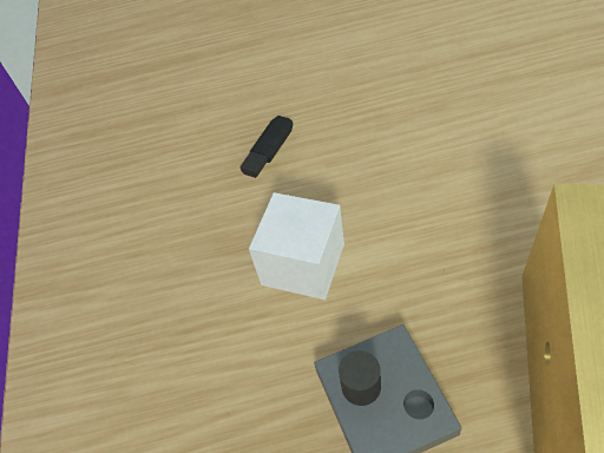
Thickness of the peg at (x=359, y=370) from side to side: 0.021 m
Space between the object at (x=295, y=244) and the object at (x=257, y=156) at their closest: 0.050 m
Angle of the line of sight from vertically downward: 36 deg
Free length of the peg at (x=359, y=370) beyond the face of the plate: 0.022 m
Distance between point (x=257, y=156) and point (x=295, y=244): 0.111 m
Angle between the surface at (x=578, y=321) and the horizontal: 0 deg
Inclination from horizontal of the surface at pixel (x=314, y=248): 0 deg
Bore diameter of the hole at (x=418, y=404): 0.016 m
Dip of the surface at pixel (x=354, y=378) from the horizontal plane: 0 deg
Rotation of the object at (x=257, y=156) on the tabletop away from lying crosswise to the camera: 63 deg
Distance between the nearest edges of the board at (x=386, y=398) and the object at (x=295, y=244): 0.039 m
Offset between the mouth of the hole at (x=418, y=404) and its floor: 0.010 m
